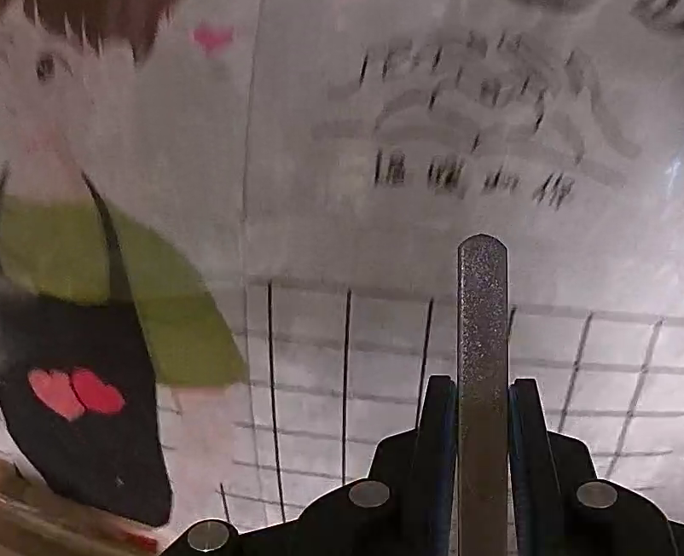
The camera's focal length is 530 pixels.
Prompt: Determine the additional camera distance of the spot at [52, 379] over the spot at [553, 315]. A rough figure will do.
Response: Around 7 cm, I think.

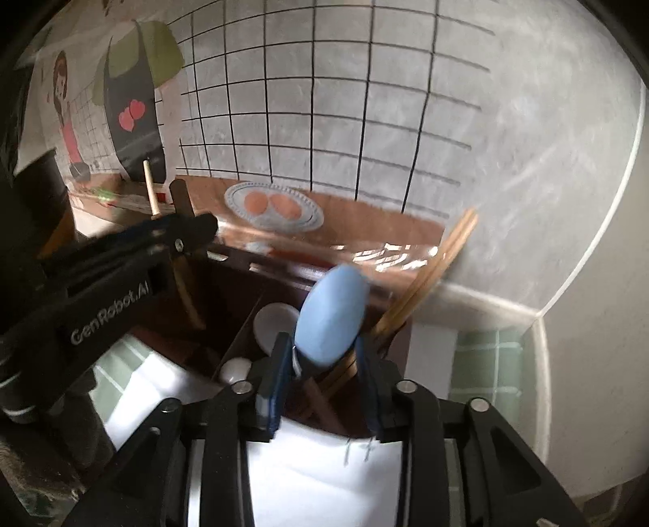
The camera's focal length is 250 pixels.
Prompt: Determine the additional camera distance of the spot at [371, 477] over the spot at [243, 433]. A rough figure will do.
Response: Around 9 cm, I think.

